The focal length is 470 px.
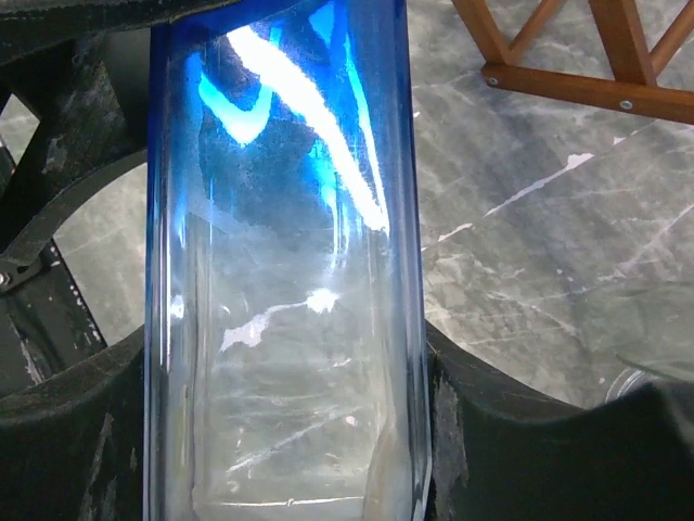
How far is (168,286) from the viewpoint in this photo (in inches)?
4.11

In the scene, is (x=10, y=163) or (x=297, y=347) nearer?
(x=297, y=347)

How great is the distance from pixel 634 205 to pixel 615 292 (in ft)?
0.237

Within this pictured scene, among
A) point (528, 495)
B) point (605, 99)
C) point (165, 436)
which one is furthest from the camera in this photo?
point (605, 99)

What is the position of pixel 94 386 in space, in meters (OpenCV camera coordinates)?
(-0.044, 0.022, 0.079)

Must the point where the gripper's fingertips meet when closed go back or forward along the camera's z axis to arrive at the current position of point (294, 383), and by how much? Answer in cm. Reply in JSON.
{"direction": "back", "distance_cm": 4.5}

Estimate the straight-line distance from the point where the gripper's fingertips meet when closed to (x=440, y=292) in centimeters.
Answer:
25.8

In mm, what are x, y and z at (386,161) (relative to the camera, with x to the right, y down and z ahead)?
(9, -24, 115)

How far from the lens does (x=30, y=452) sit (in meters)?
0.052

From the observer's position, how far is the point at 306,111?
0.373 feet

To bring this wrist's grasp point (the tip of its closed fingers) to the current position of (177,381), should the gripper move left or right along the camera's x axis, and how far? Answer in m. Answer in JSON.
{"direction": "left", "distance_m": 0.022}

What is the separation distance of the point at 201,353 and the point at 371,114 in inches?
2.73

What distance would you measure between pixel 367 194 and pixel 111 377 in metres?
0.067

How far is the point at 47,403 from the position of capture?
6.9 centimetres

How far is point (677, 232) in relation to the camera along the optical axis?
39.2 centimetres

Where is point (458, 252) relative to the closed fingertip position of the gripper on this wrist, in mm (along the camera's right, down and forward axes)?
(105, -25, 243)

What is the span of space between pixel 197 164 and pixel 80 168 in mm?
63

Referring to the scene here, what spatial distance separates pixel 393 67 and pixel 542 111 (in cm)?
32.1

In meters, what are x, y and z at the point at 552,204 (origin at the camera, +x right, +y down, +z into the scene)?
(0.167, -0.046, 0.393)

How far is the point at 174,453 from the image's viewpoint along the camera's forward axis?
0.317ft

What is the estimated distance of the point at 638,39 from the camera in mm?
275

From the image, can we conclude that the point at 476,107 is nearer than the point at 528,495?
No

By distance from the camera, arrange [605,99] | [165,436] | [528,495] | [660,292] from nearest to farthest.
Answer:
[528,495] → [165,436] → [605,99] → [660,292]

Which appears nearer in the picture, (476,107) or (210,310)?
(210,310)

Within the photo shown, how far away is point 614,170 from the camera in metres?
0.393

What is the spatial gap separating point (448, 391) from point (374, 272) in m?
0.035

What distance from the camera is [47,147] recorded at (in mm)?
144
